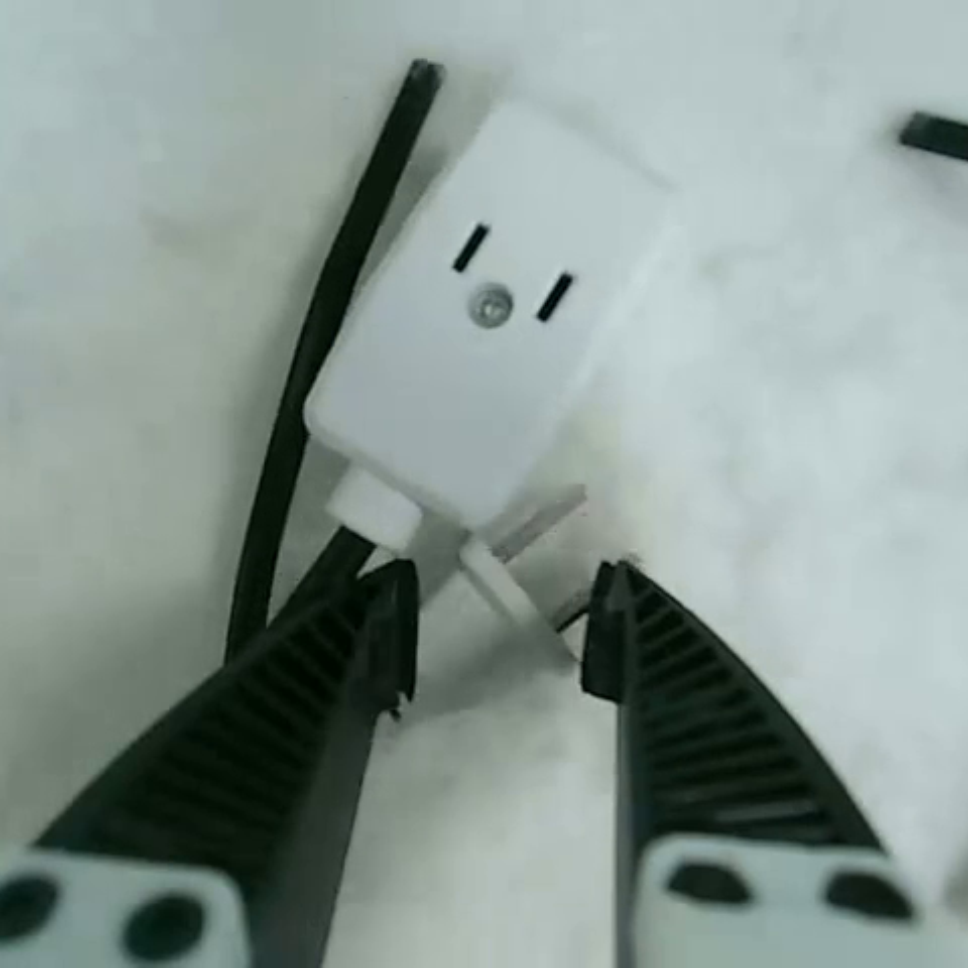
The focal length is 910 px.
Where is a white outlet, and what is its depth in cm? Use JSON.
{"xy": [456, 368], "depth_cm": 12.1}
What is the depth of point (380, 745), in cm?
14.3
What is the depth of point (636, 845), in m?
0.083
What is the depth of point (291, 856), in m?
0.084
